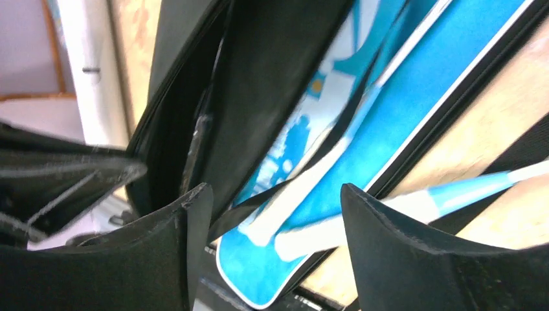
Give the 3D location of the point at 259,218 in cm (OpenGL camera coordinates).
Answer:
(-2.3, -6.5, -31.3)

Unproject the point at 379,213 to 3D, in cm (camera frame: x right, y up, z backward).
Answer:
(3.6, -1.9, -10.1)

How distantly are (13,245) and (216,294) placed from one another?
30.3 centimetres

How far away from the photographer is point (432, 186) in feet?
0.66

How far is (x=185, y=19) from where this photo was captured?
7.12 inches

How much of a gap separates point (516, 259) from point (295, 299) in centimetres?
32.6

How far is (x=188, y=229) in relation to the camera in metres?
0.11

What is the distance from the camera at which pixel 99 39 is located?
0.44 metres

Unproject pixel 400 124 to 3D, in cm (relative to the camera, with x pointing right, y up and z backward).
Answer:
(9.1, 2.7, -21.2)

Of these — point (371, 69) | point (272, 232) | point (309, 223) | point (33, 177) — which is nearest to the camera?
point (33, 177)

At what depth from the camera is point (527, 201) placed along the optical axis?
0.606 ft

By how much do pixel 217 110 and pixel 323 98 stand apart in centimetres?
11.5

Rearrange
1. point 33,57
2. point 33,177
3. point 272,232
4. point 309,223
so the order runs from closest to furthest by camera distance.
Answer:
1. point 33,177
2. point 309,223
3. point 272,232
4. point 33,57

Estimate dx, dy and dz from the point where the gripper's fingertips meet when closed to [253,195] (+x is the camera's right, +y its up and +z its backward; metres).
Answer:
(-0.028, -0.025, -0.171)

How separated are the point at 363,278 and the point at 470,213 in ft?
0.44

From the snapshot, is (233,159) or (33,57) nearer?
(233,159)

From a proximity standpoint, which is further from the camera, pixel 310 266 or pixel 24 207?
pixel 310 266

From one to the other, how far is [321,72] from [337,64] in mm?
16

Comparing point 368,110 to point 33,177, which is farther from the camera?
point 368,110

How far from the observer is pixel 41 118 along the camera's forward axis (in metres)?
0.60

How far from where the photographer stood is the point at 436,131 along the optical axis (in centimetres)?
20.3

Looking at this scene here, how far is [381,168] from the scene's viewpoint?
230 mm

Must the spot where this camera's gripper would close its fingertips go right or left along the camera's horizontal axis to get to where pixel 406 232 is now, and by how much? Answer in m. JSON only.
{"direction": "right", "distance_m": 0.039}

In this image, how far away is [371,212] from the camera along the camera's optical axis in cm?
10.6

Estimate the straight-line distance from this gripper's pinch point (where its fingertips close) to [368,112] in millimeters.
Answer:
117

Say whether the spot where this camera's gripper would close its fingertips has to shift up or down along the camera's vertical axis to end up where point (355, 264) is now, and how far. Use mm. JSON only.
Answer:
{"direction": "down", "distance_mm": 32}

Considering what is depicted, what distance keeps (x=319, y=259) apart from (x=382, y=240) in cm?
21.1
